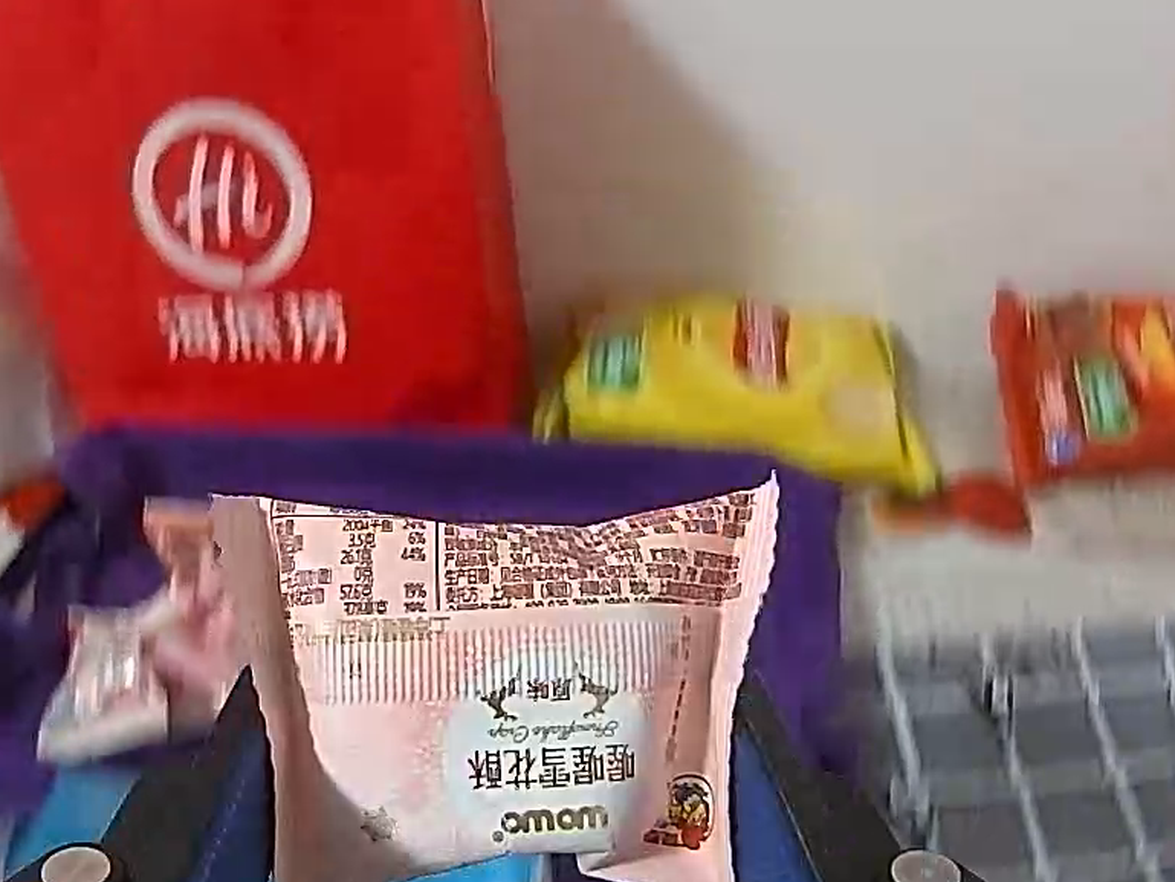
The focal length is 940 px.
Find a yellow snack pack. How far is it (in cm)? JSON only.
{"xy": [801, 385], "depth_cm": 43.1}
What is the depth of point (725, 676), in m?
0.102
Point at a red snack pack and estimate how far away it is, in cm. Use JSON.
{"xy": [1114, 385], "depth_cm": 40.9}
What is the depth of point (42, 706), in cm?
34.3
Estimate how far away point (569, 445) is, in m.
0.415
